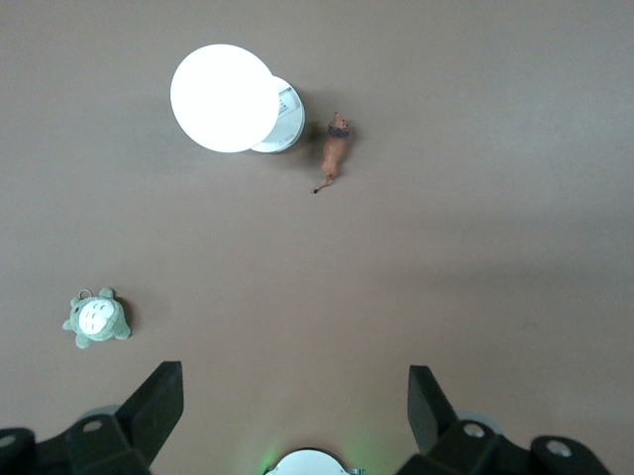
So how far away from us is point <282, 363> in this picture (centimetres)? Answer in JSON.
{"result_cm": 71.8}

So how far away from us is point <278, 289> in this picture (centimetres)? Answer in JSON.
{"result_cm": 69.0}

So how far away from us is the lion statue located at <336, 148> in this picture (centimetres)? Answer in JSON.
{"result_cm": 58.2}

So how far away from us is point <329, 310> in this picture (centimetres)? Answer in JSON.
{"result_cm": 69.1}

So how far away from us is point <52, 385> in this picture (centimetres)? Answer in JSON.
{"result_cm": 75.6}

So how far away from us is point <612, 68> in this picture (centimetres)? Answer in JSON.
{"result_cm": 59.1}

